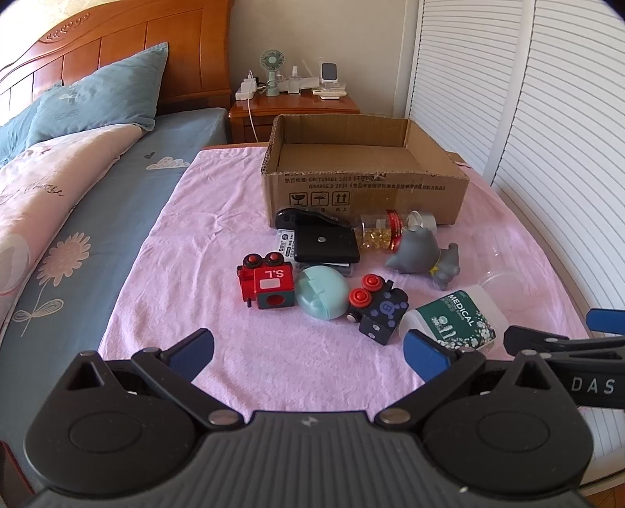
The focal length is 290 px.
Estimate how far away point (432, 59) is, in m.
0.920
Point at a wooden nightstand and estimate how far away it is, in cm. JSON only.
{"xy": [265, 108], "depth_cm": 92.8}
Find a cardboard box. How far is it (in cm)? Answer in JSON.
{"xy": [365, 175], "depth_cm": 30.6}
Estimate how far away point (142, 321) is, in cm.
25.5
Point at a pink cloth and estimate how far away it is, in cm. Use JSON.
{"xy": [278, 358], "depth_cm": 23.7}
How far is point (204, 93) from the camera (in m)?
0.991
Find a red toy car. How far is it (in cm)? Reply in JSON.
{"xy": [265, 279], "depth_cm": 26.3}
